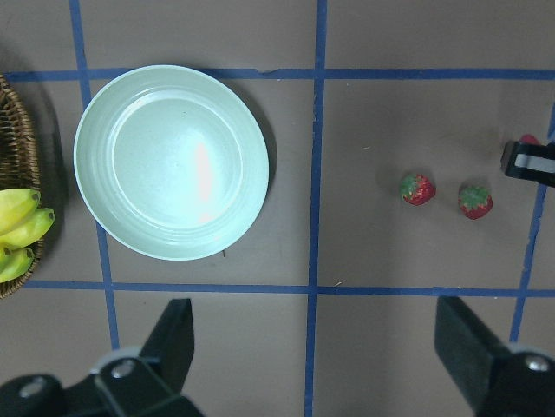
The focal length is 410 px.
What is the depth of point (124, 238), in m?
0.430
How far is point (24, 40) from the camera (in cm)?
40.4
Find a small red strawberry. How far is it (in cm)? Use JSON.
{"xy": [417, 188], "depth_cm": 40.3}
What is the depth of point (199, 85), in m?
0.394
